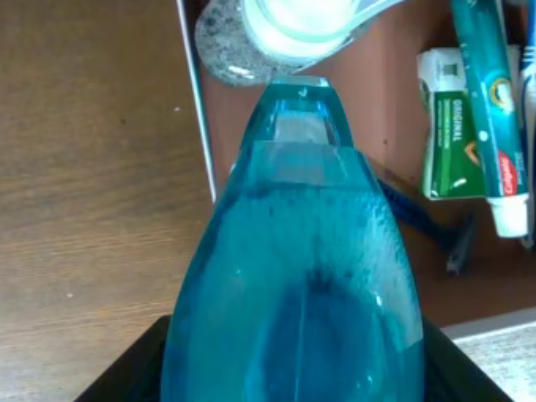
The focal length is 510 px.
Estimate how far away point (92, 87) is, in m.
0.302
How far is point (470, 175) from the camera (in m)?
0.295
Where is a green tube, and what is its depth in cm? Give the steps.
Pixel: (475, 5)
Endpoints: (472, 107), (513, 102)
Span in pixels = sqrt((513 - 472)^2 + (107 - 102)^2) = 41 px
Actual span: about 2.1 cm
Distance = focal length * actual span / span in pixels = 510 * 2.1 / 41 = 26.1 cm
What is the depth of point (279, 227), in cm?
7.4
